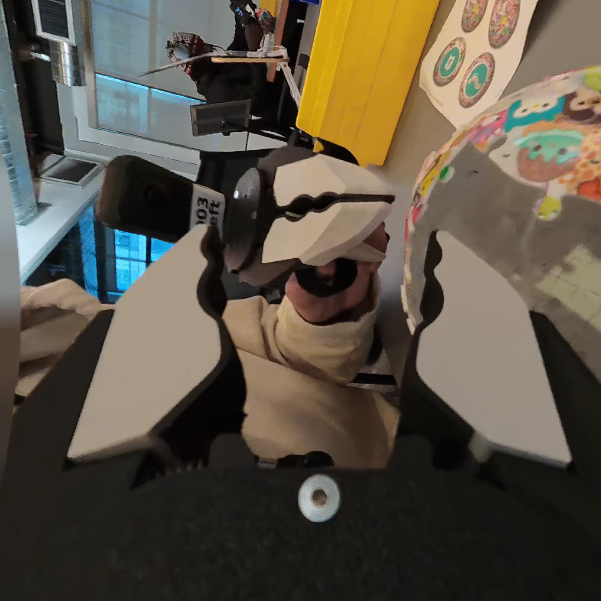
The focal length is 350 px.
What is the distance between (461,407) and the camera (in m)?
0.07

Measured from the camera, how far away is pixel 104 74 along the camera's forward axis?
4.36m

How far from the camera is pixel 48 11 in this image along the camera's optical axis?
324.9 cm

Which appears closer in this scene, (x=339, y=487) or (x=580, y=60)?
(x=339, y=487)

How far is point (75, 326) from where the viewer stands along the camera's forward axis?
320 millimetres

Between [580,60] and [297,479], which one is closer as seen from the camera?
[297,479]

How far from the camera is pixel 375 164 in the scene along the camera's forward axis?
447 millimetres

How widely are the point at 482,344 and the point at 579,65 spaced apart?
0.23 meters

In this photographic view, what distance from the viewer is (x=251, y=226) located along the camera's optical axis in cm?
22.8

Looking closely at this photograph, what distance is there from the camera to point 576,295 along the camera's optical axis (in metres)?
0.08

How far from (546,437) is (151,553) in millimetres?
63

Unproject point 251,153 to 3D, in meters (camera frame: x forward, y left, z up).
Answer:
(1.523, 0.220, 0.677)

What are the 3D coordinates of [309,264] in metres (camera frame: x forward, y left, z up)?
(0.189, -0.005, 0.021)

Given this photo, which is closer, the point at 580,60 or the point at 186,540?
the point at 186,540

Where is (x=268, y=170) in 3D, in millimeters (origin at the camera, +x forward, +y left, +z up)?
(226, 21, 89)

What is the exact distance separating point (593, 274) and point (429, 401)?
0.05 metres

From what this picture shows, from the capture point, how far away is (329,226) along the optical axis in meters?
0.17

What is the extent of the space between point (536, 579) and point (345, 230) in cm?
13.7

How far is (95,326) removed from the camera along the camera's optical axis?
86 mm

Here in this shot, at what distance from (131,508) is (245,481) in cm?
1.5

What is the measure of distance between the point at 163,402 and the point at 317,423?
300mm
